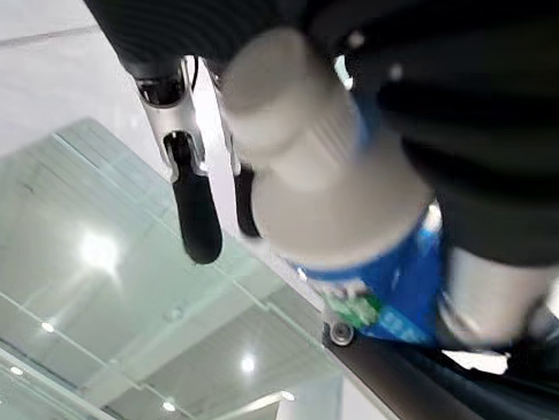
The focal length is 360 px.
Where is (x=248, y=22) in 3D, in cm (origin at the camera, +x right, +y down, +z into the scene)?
(-0.6, -3.6, 7.1)

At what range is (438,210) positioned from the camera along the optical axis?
8.2 cm

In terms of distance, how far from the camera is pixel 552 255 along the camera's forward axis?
0.248 ft

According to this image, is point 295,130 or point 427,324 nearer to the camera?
point 295,130

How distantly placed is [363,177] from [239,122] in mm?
30

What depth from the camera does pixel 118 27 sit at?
0.249ft

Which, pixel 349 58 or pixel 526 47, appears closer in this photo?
pixel 526 47

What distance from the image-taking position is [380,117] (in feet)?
0.240

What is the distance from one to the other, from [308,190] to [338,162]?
1.1cm

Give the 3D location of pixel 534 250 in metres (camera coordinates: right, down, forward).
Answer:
(0.051, 0.008, 0.073)

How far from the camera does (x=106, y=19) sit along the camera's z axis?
75 mm

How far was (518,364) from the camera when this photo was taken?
0.414 ft

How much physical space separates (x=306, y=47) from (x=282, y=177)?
0.028 meters

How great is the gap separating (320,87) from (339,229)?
0.032m

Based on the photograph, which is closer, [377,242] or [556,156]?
[556,156]

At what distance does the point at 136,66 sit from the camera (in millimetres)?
90

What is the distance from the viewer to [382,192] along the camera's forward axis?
0.262 ft

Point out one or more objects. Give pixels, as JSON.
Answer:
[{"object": "white cap", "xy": [299, 150]}]
